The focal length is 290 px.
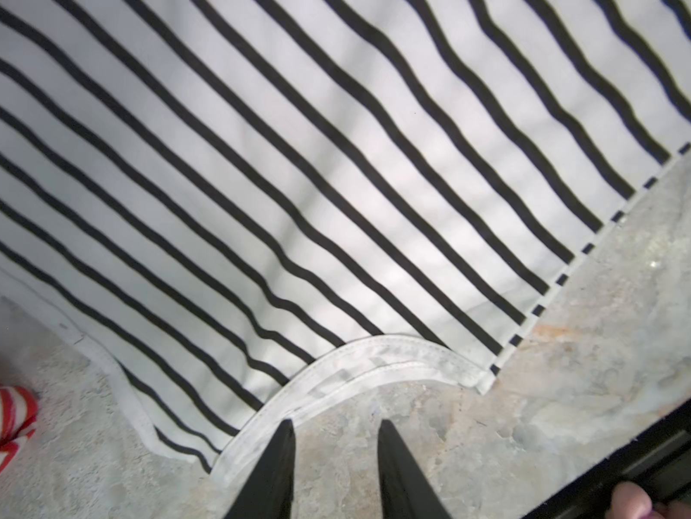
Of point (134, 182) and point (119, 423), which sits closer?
point (134, 182)

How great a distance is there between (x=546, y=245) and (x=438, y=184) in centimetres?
6.5

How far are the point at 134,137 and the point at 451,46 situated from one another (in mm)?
146

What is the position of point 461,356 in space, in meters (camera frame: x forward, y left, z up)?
(0.167, -0.065, -0.052)

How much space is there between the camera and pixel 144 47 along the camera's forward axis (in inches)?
4.83

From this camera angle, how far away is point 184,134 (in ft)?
0.431

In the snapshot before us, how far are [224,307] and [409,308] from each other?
99 millimetres

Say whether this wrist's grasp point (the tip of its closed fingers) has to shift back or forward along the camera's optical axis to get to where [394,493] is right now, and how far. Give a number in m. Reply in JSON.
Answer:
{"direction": "back", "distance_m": 0.023}

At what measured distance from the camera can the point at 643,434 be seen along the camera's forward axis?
0.611 ft

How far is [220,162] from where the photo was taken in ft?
0.443

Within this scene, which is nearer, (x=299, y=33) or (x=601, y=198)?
(x=299, y=33)

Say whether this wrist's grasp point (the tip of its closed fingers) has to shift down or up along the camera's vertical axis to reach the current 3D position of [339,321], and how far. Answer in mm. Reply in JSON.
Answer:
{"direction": "up", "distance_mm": 21}

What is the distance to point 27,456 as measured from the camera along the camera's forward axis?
16.8cm

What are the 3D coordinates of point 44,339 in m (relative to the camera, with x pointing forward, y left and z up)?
(0.151, 0.164, -0.041)

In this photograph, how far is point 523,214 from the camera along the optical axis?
0.148 m

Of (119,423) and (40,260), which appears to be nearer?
(40,260)

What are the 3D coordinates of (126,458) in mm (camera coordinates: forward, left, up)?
(172, 136, -115)

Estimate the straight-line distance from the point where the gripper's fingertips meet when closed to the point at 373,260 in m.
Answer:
0.080

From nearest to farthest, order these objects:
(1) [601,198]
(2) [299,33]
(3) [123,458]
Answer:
(2) [299,33], (1) [601,198], (3) [123,458]

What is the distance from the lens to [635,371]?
0.575ft

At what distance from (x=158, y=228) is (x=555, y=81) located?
0.640 feet

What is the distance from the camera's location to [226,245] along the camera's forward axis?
14.4 cm

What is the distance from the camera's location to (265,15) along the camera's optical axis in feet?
0.402

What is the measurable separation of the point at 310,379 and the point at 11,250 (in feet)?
0.541

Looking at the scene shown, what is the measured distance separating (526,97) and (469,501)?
0.745 feet

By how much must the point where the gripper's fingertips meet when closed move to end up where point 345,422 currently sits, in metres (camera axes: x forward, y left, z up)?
(0.081, -0.004, -0.039)

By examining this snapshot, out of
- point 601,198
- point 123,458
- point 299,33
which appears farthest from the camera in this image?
point 123,458
